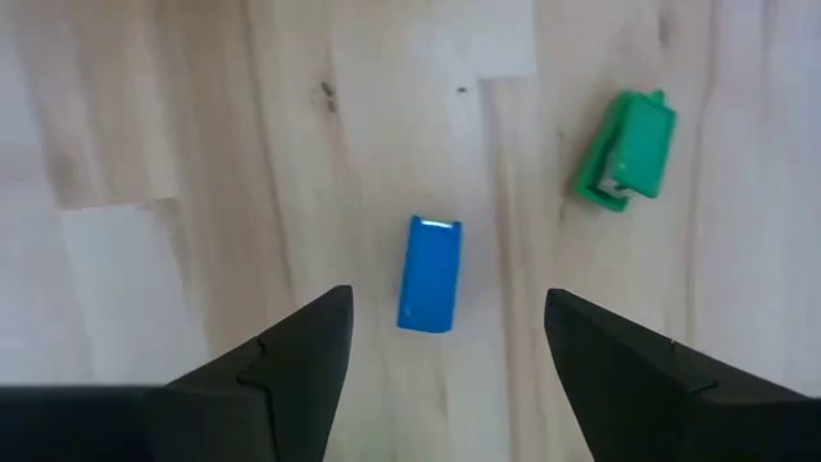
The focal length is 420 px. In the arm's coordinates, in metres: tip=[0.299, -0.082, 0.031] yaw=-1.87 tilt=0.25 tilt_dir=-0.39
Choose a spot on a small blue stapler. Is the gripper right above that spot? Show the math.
Small blue stapler: pixel (430, 272)
Going straight down, the gripper lands at: (441, 282)
Error right in the picture ≈ -0.003 m
Error up in the picture ≈ 0.003 m
Picture right, in the arm's axes = (cos(yaw), sin(yaw)) = (cos(-1.87), sin(-1.87)) = (-0.295, -0.956)
Picture up, in the arm's axes = (-sin(yaw), cos(yaw)) = (0.956, -0.295)
Move = error right × picture right + error up × picture up = -0.003 × (-0.295, -0.956) + 0.003 × (0.956, -0.295) = (0.004, 0.002) m
Target = tip + move = (0.299, -0.082) + (0.004, 0.002) = (0.303, -0.080) m
Length of the move = √(0.004² + 0.002²) = 0.004 m
Lined up (within 0.02 m)? 0.004 < 0.02, so yes
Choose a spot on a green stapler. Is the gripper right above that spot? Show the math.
Green stapler: pixel (626, 152)
Going straight down, the gripper lands at: (441, 282)
Error right in the picture ≈ 0.055 m
Error up in the picture ≈ 0.041 m
Picture right, in the arm's axes = (cos(yaw), sin(yaw)) = (cos(-1.87), sin(-1.87)) = (-0.295, -0.956)
Picture up, in the arm's axes = (-sin(yaw), cos(yaw)) = (0.956, -0.295)
Move = error right × picture right + error up × picture up = 0.055 × (-0.295, -0.956) + 0.041 × (0.956, -0.295) = (0.023, -0.065) m
Target = tip + move = (0.299, -0.082) + (0.023, -0.065) = (0.322, -0.147) m
Length of the move = √(0.023² + (-0.065)²) = 0.069 m
Lined up (within 0.02 m)? 0.069 ≥ 0.02, so no
